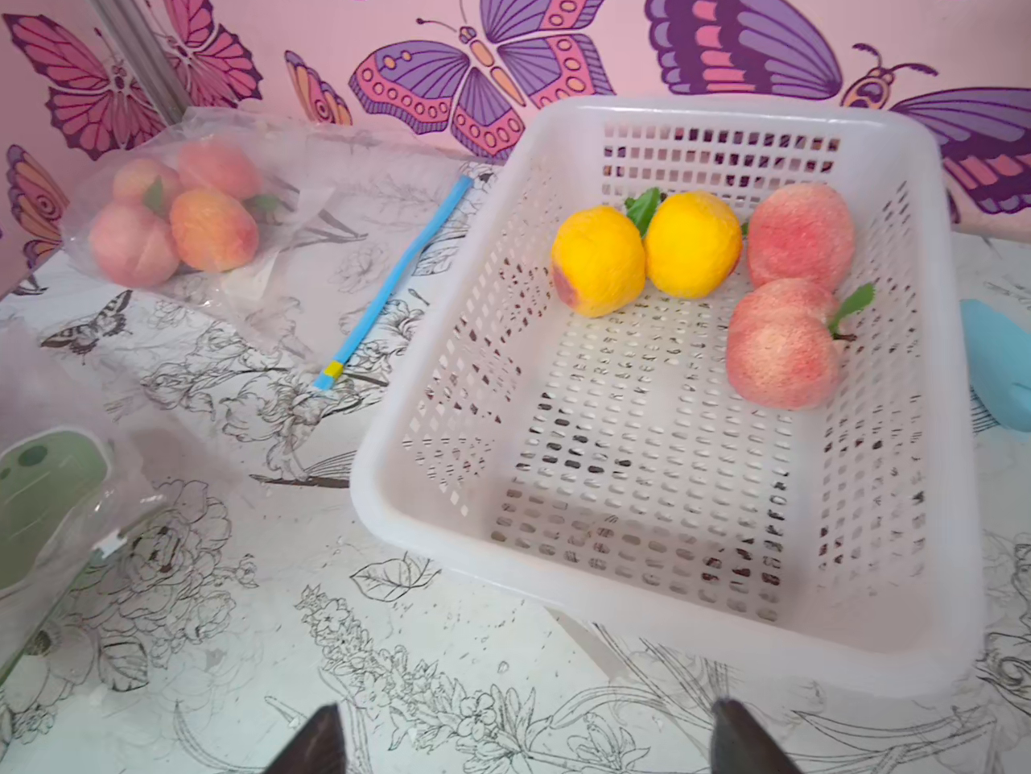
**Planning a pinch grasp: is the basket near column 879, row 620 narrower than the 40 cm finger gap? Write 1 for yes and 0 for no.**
1

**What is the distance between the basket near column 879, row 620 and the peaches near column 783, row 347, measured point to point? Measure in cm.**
around 14.8 cm

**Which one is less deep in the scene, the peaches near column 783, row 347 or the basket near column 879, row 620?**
the basket

